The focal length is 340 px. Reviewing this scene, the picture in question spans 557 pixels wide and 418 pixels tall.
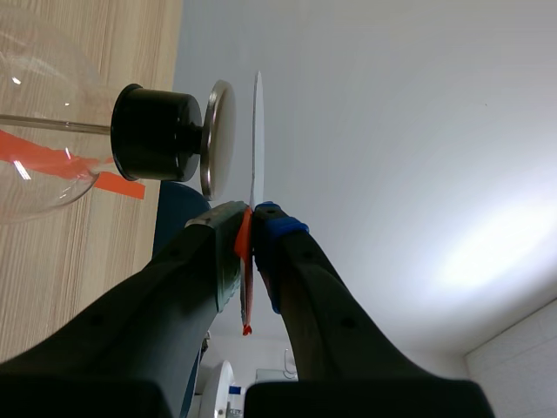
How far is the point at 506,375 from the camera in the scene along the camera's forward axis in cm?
212.5

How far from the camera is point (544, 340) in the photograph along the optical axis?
1.902 m

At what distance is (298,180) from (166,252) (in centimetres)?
120.4

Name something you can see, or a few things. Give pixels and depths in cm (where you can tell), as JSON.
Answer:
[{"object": "disc", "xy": [258, 131]}, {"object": "metal plate", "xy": [218, 138], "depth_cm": 13.6}]

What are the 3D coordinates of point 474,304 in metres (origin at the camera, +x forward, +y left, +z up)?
(1.965, -1.112, -0.568)

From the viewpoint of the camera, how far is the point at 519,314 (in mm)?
2018

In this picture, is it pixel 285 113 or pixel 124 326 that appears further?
pixel 285 113

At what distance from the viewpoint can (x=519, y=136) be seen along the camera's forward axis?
1087 mm

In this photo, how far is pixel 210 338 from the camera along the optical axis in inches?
99.79

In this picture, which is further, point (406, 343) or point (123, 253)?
point (406, 343)

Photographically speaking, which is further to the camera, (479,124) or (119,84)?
(479,124)

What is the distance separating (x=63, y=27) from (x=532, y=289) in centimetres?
222.1

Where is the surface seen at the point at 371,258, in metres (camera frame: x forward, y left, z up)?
(1.663, -0.426, -0.250)

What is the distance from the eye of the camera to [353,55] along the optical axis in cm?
91.6

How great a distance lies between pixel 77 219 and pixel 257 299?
1.958m

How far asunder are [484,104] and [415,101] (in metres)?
0.206

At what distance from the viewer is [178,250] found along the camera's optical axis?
9.1cm

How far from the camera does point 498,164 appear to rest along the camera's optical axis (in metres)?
1.176
